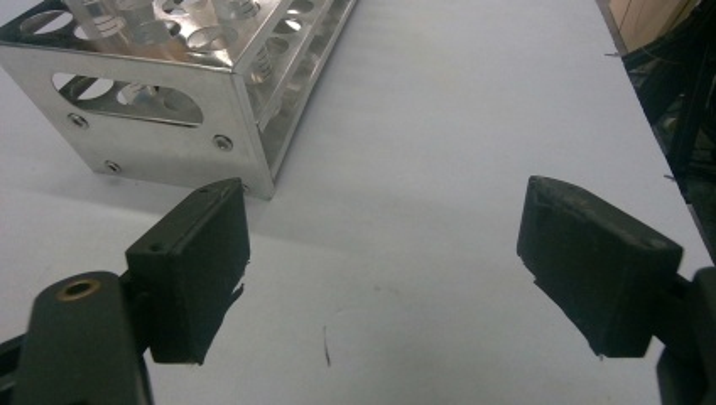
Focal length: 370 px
Q1. Which is closer: the metal tube rack near x=169, y=108, the spot at x=61, y=139?
A. the spot at x=61, y=139
B. the metal tube rack near x=169, y=108
A1. B.

Q2. Depth reading at the spot at x=78, y=117?
A. 29 centimetres
B. 16 centimetres
A2. B.

Q3. So how far away from us is the spot at x=574, y=124 in this picture?
A. 8 centimetres
B. 22 centimetres
C. 4 centimetres
D. 13 centimetres
A3. B.

